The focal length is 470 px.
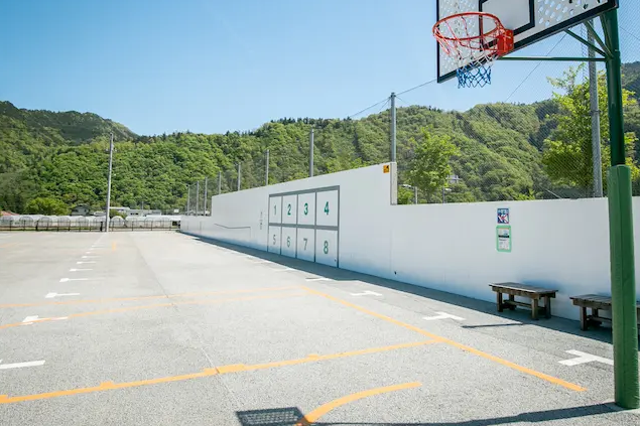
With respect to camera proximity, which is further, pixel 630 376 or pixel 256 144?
pixel 256 144

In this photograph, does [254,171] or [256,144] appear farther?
[256,144]

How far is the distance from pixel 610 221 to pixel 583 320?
11.0 feet

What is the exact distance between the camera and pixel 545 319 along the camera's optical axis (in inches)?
286

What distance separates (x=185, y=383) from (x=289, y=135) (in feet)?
75.9

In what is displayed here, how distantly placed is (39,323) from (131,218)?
2457 inches

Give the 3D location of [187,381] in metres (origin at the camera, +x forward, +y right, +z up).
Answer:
(4.67, -1.24, -1.57)

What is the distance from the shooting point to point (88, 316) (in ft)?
25.2

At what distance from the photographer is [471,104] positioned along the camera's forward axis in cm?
833

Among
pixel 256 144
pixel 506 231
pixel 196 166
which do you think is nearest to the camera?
pixel 506 231

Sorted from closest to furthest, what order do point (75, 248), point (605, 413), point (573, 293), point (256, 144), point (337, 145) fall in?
point (605, 413) → point (573, 293) → point (337, 145) → point (75, 248) → point (256, 144)

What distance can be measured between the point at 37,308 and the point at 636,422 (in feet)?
28.1

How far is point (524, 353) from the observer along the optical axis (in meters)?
5.43

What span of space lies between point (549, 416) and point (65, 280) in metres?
11.4

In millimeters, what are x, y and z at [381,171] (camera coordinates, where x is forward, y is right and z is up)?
(12612, 1702, 1169)

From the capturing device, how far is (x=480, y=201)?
9.24 m

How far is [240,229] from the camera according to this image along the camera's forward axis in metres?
27.9

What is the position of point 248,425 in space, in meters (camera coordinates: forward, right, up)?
(3.66, -0.52, -1.56)

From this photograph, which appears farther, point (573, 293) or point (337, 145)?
point (337, 145)

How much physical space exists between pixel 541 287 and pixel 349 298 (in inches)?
140

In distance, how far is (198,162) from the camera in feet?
199

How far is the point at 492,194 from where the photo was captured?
32.1 feet

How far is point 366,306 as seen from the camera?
27.9 feet
